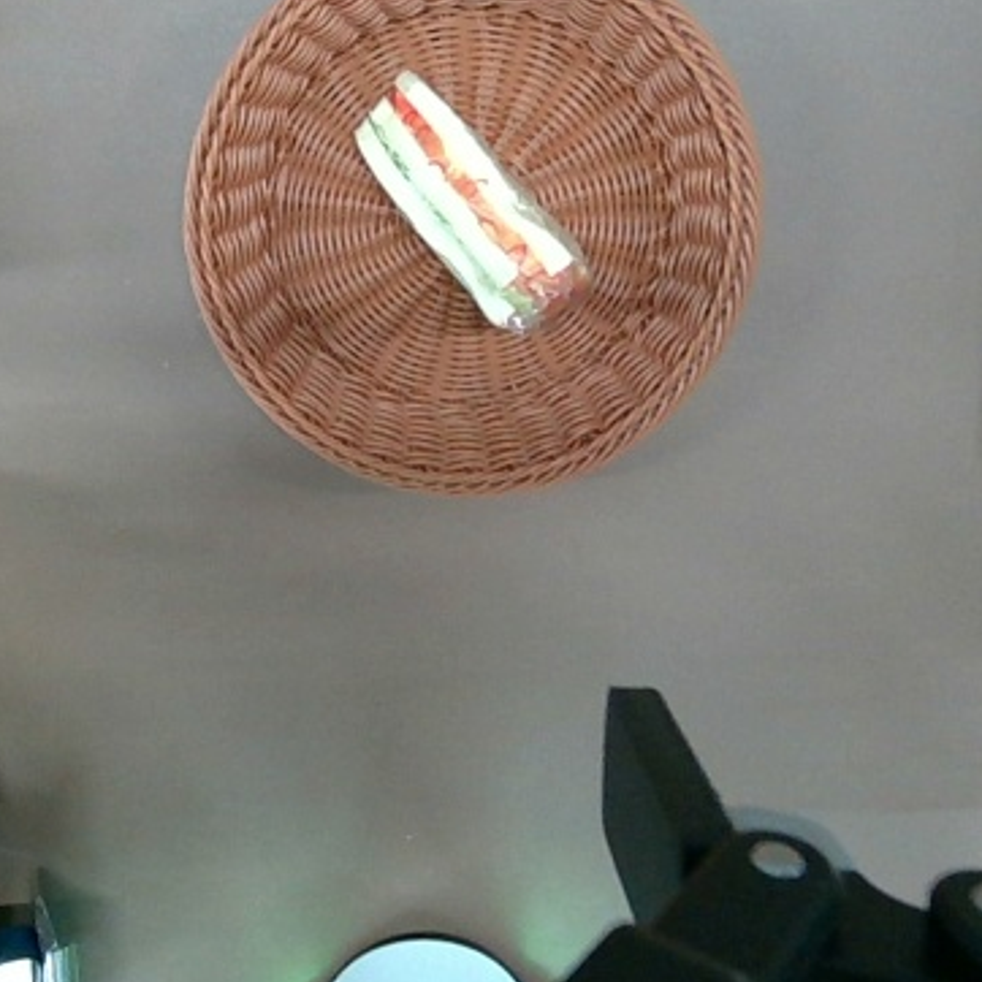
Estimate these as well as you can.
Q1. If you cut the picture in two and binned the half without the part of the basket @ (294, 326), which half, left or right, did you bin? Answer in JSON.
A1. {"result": "right"}

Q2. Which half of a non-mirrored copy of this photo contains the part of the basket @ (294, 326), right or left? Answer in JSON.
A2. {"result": "left"}

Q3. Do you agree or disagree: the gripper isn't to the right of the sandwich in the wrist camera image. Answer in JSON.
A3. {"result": "agree"}

